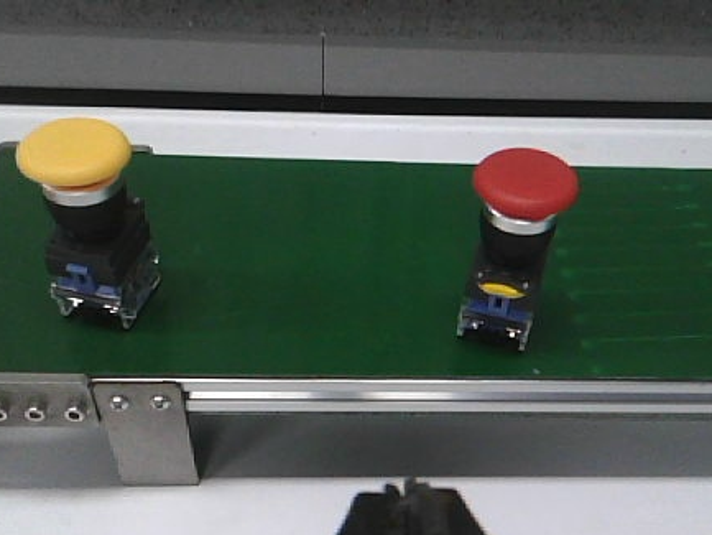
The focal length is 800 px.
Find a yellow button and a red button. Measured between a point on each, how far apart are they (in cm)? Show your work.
Yellow button: at (73, 152), depth ≈ 28.3 cm
Red button: at (525, 181), depth ≈ 29.8 cm
Difference across the image ≈ 16.1 cm
Depth difference = 29.8 - 28.3 = 1.5 cm
Distance = √(difference across the image² + depth difference²) = √(16.1² + 1.5²) = 16.2 cm
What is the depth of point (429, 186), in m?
0.412
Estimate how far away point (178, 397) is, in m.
0.319
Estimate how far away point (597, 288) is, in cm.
36.6
